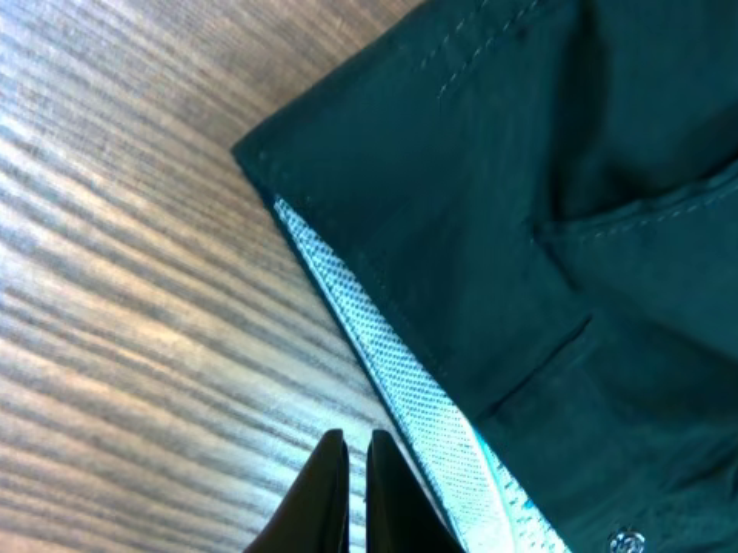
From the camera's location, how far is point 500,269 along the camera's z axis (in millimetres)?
134

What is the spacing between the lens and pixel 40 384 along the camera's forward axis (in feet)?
0.352

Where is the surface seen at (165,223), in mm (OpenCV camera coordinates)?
(-43, -11, 104)

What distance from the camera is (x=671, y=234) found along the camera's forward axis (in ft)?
0.480

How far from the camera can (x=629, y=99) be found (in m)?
0.125

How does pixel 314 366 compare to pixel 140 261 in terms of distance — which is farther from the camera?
pixel 314 366

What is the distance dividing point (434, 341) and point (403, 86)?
0.217 feet

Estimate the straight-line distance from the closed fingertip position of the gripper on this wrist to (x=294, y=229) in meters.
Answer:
0.050

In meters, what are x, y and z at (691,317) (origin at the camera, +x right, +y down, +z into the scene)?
(0.105, 0.013, 0.163)

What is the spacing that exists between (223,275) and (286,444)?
5.4 centimetres

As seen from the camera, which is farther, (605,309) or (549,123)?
(605,309)

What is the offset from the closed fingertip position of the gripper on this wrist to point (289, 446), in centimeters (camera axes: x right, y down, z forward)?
(-2.0, 1.3, 4.4)

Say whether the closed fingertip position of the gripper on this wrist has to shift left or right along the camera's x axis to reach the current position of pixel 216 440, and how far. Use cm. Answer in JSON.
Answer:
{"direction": "left", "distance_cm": 3.8}

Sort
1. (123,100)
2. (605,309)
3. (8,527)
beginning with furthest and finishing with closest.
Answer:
(605,309) → (8,527) → (123,100)

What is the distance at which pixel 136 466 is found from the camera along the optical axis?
0.124 meters

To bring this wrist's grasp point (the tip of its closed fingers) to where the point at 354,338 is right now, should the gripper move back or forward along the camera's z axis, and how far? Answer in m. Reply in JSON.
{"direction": "forward", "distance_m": 0.033}

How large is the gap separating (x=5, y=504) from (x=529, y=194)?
0.148 metres

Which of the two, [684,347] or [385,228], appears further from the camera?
[684,347]

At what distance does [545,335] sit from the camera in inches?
5.85

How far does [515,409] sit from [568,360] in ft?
0.074

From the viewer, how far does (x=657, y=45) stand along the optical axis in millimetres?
123

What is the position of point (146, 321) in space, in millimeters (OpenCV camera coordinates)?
(-50, 10, 111)

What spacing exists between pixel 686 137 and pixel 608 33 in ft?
0.131

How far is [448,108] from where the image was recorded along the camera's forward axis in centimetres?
11.1

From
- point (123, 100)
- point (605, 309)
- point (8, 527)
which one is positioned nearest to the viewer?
point (123, 100)

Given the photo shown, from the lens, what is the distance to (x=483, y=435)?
15.4 cm

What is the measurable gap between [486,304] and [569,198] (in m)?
0.035
